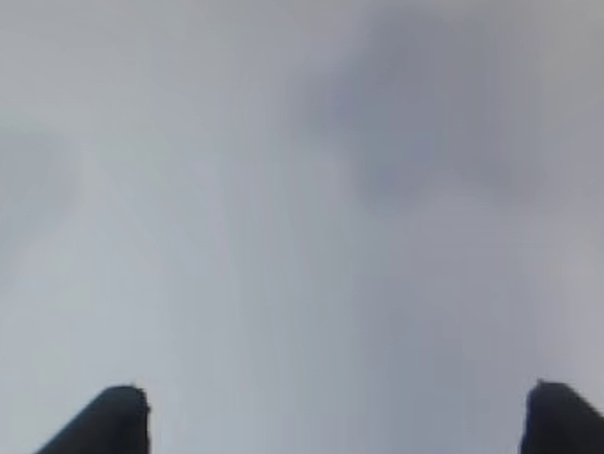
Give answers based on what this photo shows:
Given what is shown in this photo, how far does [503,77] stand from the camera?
301mm

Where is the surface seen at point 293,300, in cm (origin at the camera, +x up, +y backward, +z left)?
(-2.5, -29.2, 0.3)

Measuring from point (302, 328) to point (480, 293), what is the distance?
0.063 metres

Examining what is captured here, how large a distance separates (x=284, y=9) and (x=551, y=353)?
5.86 inches

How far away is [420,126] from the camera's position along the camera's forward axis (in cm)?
29.8

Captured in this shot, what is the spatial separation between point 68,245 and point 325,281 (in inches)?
3.34

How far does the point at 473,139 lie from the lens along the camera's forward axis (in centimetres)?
29.9

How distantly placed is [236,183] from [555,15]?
0.414 feet

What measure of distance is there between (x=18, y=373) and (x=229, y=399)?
0.068m

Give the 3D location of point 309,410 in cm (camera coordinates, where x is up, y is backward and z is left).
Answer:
(-6.1, -29.1, -0.2)

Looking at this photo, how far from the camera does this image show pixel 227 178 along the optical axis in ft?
0.955

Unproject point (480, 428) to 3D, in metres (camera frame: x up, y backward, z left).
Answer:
(-0.068, -0.295, -0.061)

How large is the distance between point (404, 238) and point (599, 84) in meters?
0.088

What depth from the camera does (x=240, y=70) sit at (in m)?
0.293

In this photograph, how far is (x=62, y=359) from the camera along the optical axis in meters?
0.284

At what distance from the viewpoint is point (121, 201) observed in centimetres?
28.8

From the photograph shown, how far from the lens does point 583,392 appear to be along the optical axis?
0.299 metres

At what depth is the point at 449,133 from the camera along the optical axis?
29.9cm
